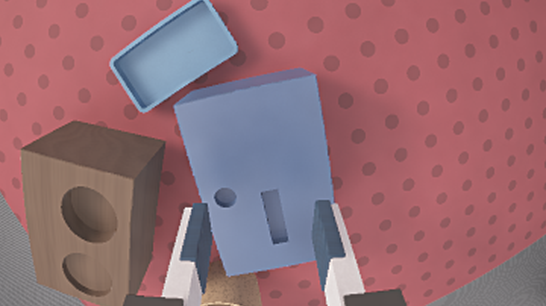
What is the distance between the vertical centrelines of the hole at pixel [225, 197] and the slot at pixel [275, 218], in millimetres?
27
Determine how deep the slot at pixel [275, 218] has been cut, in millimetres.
5
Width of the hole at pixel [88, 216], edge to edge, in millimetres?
33
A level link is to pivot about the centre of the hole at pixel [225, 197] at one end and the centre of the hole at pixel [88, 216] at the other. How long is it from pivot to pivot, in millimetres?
70
